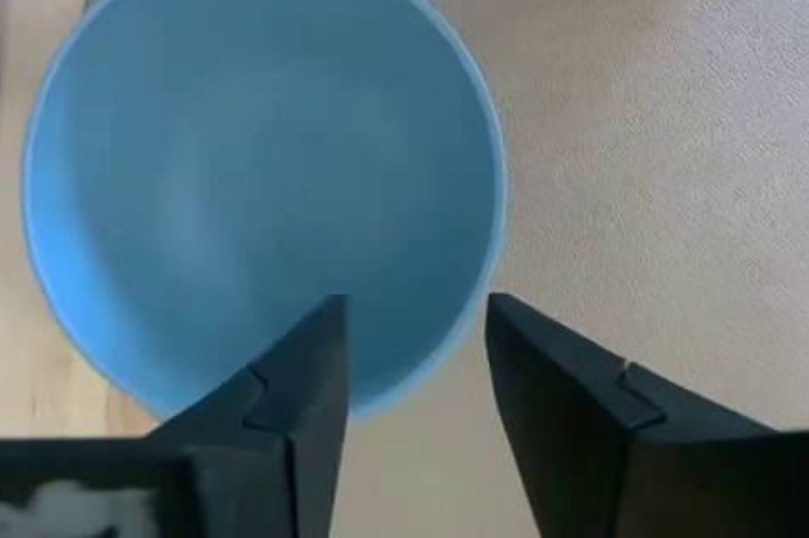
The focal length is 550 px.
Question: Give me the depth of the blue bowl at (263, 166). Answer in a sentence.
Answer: The estimated depth of the blue bowl from the camera is 21.0 centimetres.

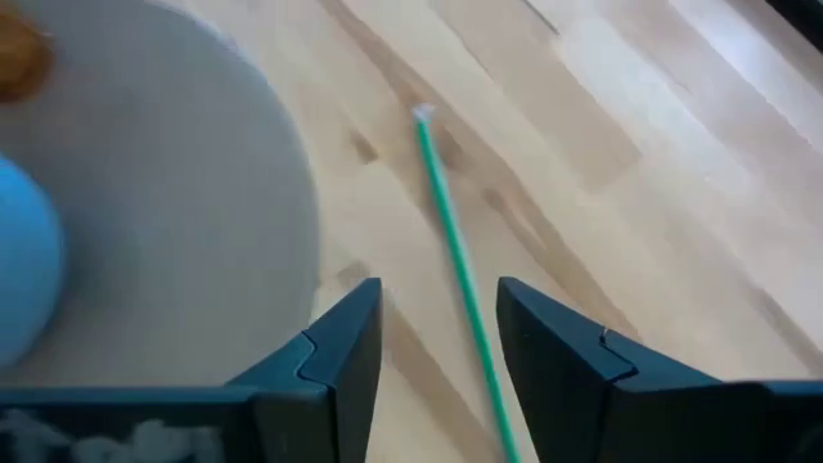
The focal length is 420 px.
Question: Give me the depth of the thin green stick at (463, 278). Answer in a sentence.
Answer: The estimated depth of the thin green stick at (463, 278) from the camera is 23.9 centimetres.

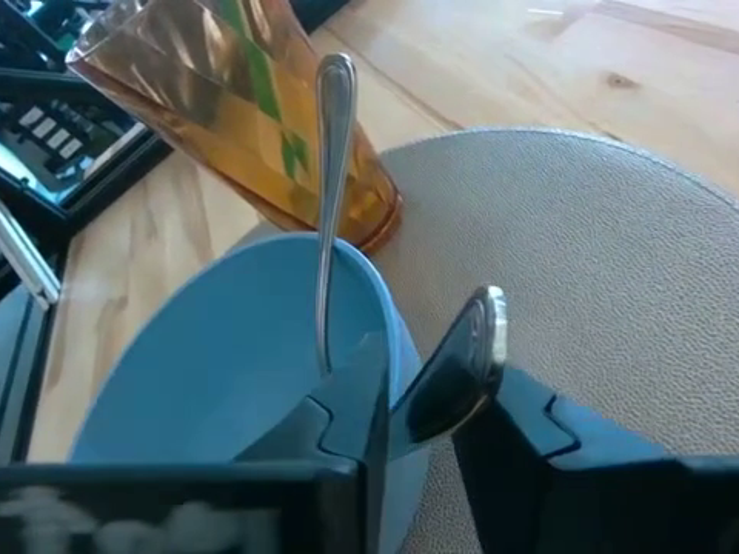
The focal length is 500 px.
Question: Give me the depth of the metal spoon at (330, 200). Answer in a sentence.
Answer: The estimated depth of the metal spoon at (330, 200) from the camera is 18.0 centimetres.

